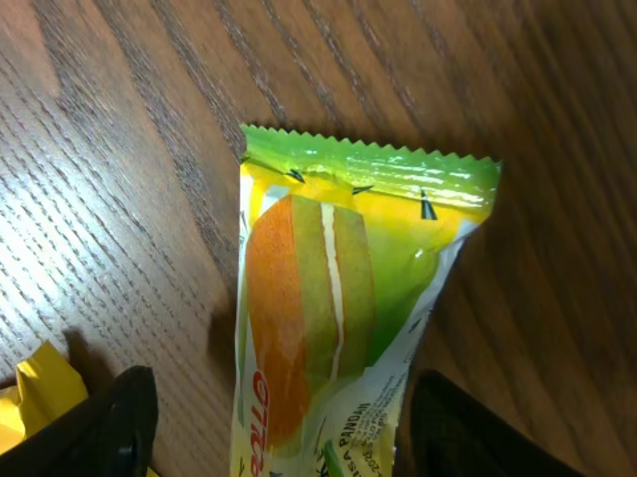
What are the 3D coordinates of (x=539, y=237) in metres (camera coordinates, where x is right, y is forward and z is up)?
(0.058, 0.120, 0.000)

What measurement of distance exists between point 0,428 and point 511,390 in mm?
132

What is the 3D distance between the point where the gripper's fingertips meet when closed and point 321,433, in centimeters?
1.8

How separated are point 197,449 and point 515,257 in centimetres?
10.4

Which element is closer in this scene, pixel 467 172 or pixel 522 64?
pixel 467 172

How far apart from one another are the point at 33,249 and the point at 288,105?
76mm

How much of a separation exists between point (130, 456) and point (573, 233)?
0.394 feet

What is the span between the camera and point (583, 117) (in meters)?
0.115

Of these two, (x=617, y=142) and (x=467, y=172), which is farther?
(x=617, y=142)

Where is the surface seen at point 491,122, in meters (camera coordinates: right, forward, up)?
(0.043, 0.113, 0.029)

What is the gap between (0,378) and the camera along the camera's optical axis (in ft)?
0.365

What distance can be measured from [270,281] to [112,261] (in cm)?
4.7

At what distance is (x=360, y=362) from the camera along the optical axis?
9.6 centimetres

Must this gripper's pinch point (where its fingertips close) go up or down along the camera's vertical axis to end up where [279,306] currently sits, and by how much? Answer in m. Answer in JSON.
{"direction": "up", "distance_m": 0.019}

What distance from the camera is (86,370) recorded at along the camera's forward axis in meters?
0.113

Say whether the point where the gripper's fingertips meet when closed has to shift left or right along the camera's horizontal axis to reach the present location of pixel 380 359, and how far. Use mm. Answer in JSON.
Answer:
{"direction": "right", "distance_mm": 23}

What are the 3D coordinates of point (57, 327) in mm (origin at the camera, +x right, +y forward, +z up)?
(-70, 110, -24)

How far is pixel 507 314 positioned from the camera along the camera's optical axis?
0.403ft

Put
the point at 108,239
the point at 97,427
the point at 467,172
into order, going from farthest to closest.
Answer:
1. the point at 108,239
2. the point at 467,172
3. the point at 97,427

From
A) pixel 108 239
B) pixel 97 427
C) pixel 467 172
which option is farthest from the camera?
pixel 108 239

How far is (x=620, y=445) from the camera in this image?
0.134m

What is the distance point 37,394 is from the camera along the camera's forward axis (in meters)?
0.098

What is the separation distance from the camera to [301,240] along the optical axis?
91 mm

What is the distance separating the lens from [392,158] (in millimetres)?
90

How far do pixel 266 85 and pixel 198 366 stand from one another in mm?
76

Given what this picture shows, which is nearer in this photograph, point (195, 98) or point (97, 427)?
point (97, 427)

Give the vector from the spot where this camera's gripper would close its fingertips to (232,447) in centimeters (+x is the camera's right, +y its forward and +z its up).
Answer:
(-1.3, 1.7, -2.1)
